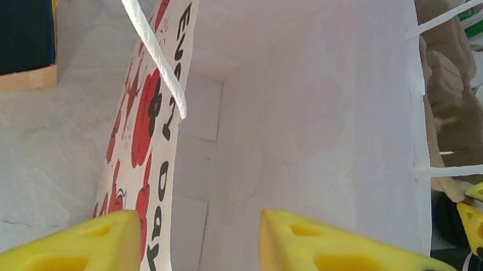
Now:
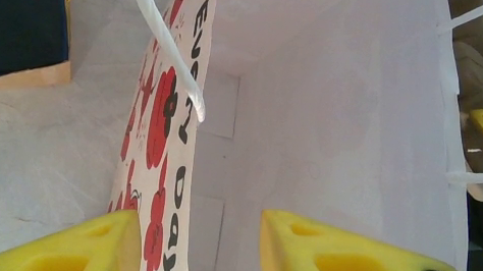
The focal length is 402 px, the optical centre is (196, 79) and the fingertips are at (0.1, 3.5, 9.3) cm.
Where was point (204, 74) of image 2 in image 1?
[186, 74]
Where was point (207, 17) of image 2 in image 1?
[189, 21]
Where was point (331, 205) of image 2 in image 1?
[309, 202]
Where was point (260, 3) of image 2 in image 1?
[241, 10]
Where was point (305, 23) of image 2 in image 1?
[284, 30]
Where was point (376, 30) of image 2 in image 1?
[351, 36]
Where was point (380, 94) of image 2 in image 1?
[354, 97]
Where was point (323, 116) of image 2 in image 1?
[301, 118]
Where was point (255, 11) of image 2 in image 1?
[237, 17]
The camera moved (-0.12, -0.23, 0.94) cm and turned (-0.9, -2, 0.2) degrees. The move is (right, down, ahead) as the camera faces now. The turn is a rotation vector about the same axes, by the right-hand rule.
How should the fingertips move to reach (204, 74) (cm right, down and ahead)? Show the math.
Match in image 1: (186, 74)
Lens distortion: small
With the camera's turn undone = (186, 74) rotated by (0.9, 2, -0.2) degrees = (200, 68)
Parallax in y = 68 - 74 = -6 px, too small to triangulate
Depth: about 14.3 cm
Right of the camera = (x - centre x) * depth / focal length = (204 - 196) * 14.3 / 402 = 0.3 cm
Down from the camera = (y - centre y) * depth / focal length = (74 - 79) * 14.3 / 402 = -0.2 cm
From the fingertips = (right, down, depth) - fingertips = (0.3, -0.2, 14.3) - (0.1, 3.5, 9.3) = (0.2, -3.7, 5.0) cm
Would closing now pinch that exact spot? no
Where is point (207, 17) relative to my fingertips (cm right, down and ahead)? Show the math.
Match in image 1: (189, 21)
Lens distortion: small
With the camera's turn undone = (189, 21) rotated by (0.9, 2, -0.2) degrees = (203, 15)
Parallax in x = 203 - 207 = -4 px, too small to triangulate
Depth: about 16.0 cm
Right of the camera = (x - centre x) * depth / focal length = (207 - 196) * 16.0 / 402 = 0.4 cm
Down from the camera = (y - centre y) * depth / focal length = (17 - 79) * 16.0 / 402 = -2.5 cm
From the fingertips = (right, down, depth) - fingertips = (0.4, -2.5, 16.0) - (0.1, 3.5, 9.3) = (0.3, -6.0, 6.7) cm
Would closing now pinch that exact spot? no
